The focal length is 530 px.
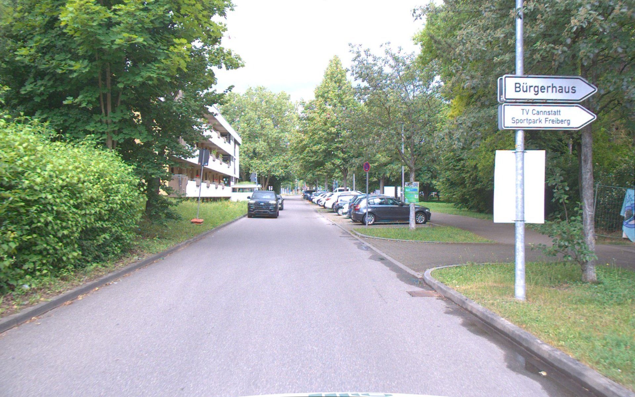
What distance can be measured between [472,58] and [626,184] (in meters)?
14.5

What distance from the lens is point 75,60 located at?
45.2 ft

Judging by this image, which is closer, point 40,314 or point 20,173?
point 40,314

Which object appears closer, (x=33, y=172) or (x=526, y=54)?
(x=33, y=172)

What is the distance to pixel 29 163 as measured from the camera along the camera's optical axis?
24.8 ft

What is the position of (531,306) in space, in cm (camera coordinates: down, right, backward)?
(140, 277, -707)

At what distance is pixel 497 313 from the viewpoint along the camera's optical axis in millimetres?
6845

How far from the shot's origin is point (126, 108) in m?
14.9

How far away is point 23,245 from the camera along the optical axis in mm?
7321

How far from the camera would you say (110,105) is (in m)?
13.7

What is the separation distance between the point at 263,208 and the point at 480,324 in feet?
93.1

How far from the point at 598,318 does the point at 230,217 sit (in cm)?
2339

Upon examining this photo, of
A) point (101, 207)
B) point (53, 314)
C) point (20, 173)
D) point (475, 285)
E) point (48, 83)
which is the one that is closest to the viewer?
point (53, 314)

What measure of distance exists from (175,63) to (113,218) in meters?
3.94

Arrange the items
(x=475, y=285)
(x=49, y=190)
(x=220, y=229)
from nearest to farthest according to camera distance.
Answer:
(x=49, y=190), (x=475, y=285), (x=220, y=229)

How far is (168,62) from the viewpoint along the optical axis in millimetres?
12267

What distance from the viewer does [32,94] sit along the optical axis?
44.4 feet

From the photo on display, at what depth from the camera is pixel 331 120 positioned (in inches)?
1768

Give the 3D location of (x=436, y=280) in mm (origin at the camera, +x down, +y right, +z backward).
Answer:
(1441, 2030, -9549)

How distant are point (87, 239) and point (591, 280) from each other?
8702mm

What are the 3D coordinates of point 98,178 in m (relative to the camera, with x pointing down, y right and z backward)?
(-0.30, -4.18, -9.93)

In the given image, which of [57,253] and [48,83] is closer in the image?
[57,253]

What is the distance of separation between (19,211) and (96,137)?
6645mm
